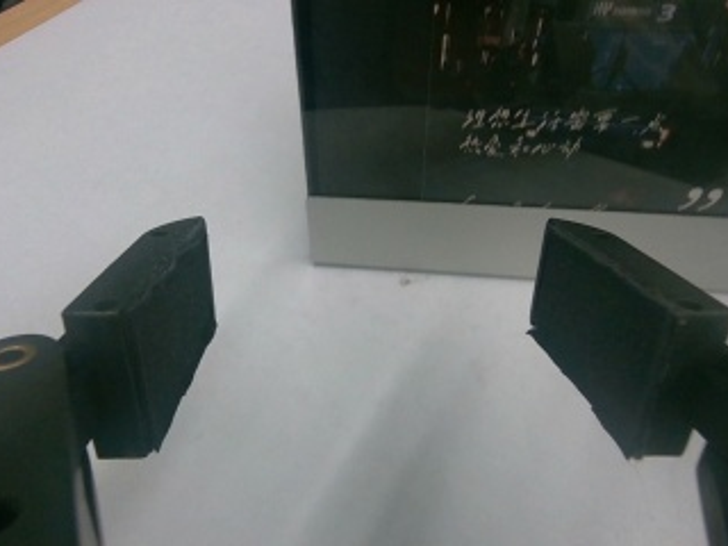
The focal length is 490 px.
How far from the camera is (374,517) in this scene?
0.134m

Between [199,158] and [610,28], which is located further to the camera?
[199,158]

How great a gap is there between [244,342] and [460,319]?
0.074m

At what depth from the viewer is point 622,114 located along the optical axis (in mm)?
140

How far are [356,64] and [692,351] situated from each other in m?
0.105

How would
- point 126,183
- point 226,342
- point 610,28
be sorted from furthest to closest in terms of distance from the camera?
point 126,183
point 226,342
point 610,28

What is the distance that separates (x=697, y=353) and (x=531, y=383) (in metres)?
0.081

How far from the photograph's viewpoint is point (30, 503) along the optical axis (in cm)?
5.0

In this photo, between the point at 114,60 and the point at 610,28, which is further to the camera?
the point at 114,60

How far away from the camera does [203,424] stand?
0.493 ft

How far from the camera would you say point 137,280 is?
8.0 centimetres

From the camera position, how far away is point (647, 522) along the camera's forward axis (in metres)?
0.132

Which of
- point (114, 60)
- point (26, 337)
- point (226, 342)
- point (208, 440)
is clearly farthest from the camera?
point (114, 60)

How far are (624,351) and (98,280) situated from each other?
8.9 centimetres

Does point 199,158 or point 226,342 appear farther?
point 199,158

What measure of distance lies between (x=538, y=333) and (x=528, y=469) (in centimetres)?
5.1

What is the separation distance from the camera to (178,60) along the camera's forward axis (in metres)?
0.287

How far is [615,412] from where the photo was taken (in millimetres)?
88

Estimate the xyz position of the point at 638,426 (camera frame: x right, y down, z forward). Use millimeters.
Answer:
(45, 25, 83)

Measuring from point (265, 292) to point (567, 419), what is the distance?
0.353 feet

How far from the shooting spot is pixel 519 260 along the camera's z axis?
17.5 cm

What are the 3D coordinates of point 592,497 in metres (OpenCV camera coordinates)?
(0.062, 0.061, 0.136)

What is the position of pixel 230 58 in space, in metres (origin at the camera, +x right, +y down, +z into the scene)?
(-0.078, -0.127, 0.285)
